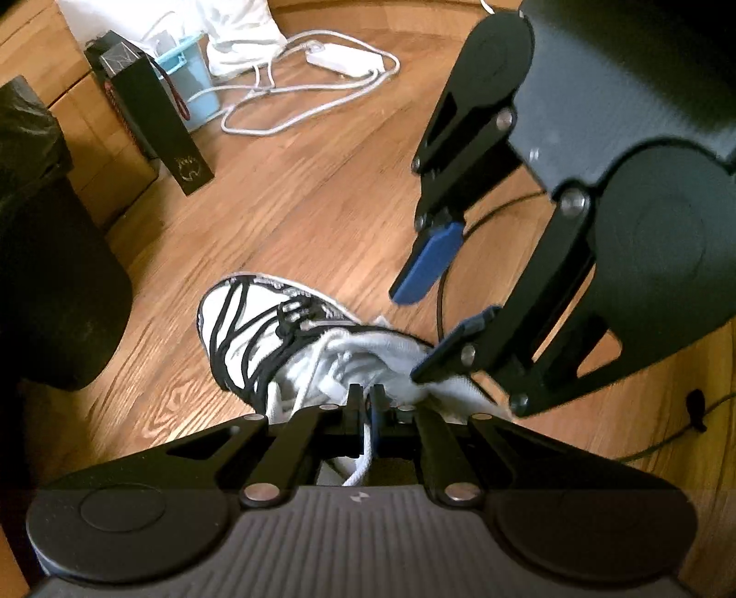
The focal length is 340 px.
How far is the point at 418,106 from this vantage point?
18.02 inches

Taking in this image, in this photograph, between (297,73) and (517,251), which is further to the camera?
(297,73)

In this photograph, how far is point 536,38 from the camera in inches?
2.76

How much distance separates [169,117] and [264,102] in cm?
26.4

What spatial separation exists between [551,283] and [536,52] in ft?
0.236

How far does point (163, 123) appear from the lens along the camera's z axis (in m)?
0.336

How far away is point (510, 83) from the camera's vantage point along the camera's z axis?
87mm

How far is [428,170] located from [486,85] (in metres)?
0.050

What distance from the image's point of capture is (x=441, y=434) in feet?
0.285

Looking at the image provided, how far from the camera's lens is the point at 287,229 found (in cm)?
36.5

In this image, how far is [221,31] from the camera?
1.862ft

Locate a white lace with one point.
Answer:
[365, 459]

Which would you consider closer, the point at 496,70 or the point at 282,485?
the point at 282,485

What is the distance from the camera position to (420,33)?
65.3 centimetres

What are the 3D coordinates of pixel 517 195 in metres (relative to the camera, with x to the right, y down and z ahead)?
(0.173, -0.126, 0.342)

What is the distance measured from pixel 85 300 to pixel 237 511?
34.6 cm

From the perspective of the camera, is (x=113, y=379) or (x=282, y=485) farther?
(x=113, y=379)

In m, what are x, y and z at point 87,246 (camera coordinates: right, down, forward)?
(-0.292, -0.066, 0.273)
